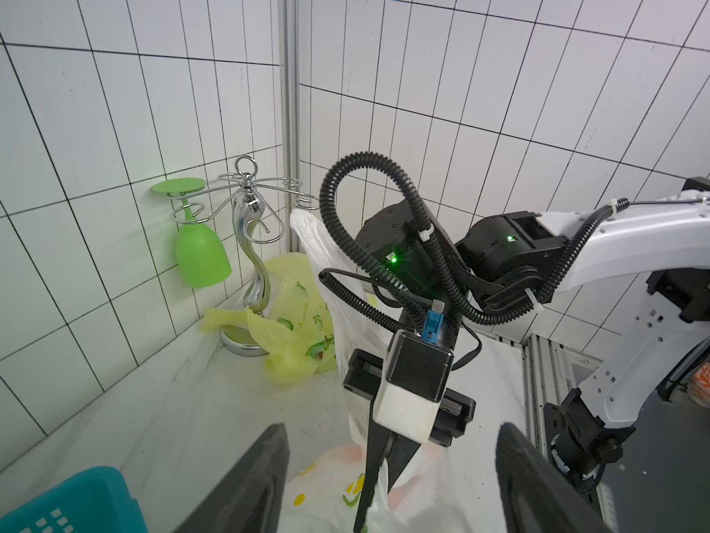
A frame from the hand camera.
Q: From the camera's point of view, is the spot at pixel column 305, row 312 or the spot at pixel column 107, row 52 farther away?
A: The spot at pixel column 305, row 312
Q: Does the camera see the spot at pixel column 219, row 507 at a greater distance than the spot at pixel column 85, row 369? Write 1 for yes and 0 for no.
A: 0
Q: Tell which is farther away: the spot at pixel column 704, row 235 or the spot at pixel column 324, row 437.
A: The spot at pixel column 324, row 437
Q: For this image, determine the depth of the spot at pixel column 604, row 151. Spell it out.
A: Fifty centimetres
